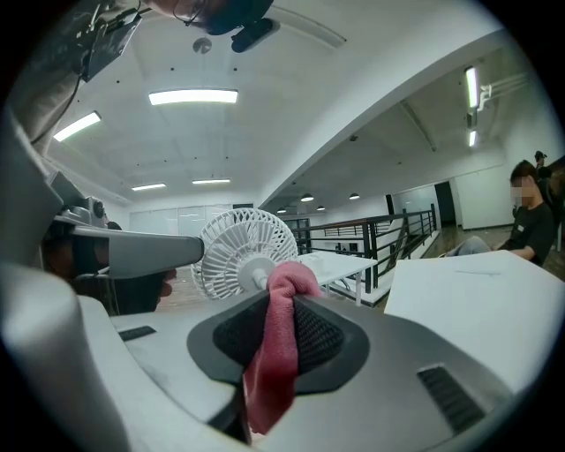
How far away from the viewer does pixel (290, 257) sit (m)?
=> 0.18 m, roughly.
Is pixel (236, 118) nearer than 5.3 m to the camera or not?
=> yes
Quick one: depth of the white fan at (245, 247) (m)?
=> Close to 0.15 m.
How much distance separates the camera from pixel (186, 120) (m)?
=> That's 2.13 m.
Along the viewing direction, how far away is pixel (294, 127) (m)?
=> 2.32 m, roughly.
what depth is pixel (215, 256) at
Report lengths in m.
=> 0.14 m, roughly.
